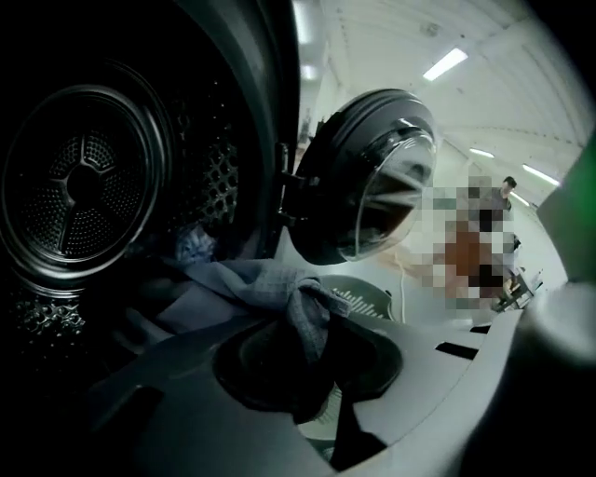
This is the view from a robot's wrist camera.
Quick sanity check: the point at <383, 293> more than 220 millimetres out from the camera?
Yes
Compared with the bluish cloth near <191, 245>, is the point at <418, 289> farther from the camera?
Yes
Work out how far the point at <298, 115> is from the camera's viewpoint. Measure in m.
0.136 metres
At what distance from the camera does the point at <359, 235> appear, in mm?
239 millimetres
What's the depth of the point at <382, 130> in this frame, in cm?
15.2 centimetres
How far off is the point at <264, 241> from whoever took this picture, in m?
0.244 metres
